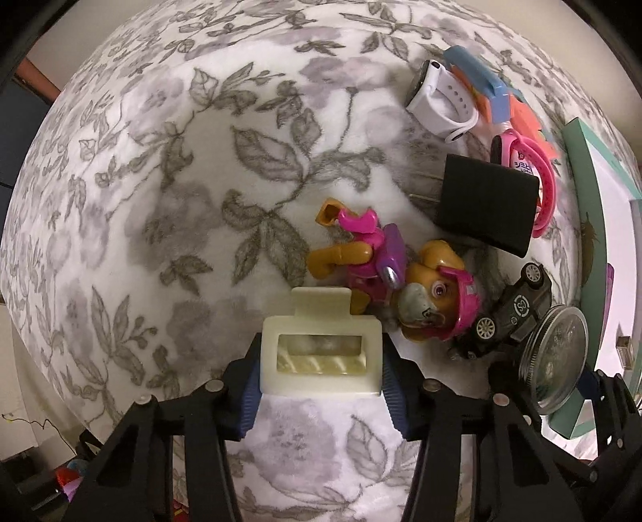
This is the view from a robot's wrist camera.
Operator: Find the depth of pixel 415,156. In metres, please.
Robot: 0.13
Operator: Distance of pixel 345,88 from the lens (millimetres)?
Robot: 131
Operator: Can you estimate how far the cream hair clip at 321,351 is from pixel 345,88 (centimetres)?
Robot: 16
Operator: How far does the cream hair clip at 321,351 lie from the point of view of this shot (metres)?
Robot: 0.10
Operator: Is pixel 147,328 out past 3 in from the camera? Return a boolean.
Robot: true
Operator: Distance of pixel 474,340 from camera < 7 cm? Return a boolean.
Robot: false
